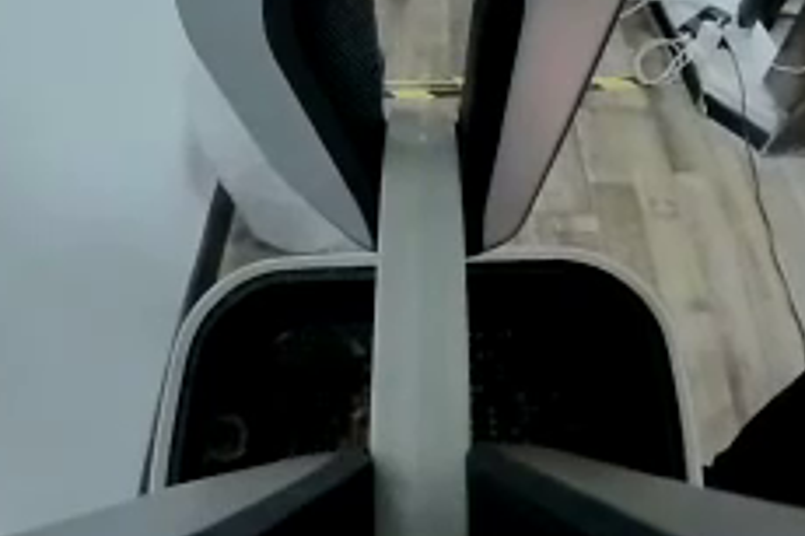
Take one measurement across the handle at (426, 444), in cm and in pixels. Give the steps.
Physical size: about 2.1 cm
Edges: (369, 444), (467, 444)
Apparent size = 467 - 369 = 98 px
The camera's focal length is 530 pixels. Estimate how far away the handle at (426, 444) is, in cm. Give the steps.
Depth = focal length * physical size / apparent size = 530 * 2.1 / 98 = 11.4 cm
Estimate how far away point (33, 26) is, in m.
0.50
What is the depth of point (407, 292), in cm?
11.9
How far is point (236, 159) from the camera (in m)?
0.88
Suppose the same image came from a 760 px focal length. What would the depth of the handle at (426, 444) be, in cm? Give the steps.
Depth = focal length * physical size / apparent size = 760 * 2.1 / 98 = 16.3 cm
